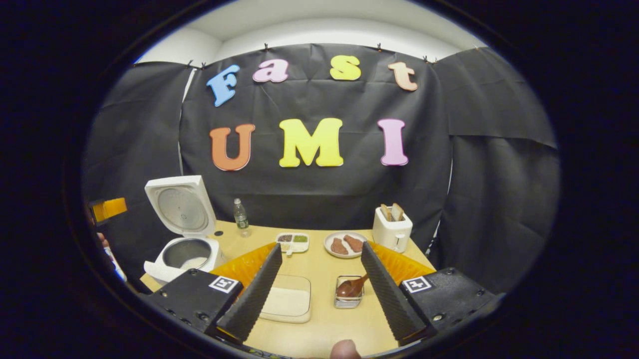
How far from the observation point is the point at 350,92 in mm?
815

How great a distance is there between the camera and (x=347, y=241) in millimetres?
674

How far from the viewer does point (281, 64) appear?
0.754 m

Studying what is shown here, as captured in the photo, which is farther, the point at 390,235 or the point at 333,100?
the point at 333,100

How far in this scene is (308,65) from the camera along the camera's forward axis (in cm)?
77.1

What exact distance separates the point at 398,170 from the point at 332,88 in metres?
0.685

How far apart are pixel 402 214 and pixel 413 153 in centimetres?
48.6

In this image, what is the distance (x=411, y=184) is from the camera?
2.854 feet

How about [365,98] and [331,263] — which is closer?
[331,263]

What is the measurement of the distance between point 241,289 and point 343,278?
1.303 ft

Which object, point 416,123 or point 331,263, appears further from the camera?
point 416,123

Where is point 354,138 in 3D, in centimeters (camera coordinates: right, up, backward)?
(18.7, 28.1, -85.3)

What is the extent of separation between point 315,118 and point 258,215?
726mm

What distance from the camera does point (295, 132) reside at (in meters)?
0.848

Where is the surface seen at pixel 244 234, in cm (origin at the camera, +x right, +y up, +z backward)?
(-37.7, -28.9, -69.5)

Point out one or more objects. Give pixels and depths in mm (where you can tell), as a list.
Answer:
- wooden table (325,329)
- white toaster (392,229): 528 mm
- small divided dish (293,241): 681 mm
- small metal chopstick holder (347,300): 295 mm
- water bottle (242,218)
- cooker (182,254)

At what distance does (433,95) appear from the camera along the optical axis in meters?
0.783

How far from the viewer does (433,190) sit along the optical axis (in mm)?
871
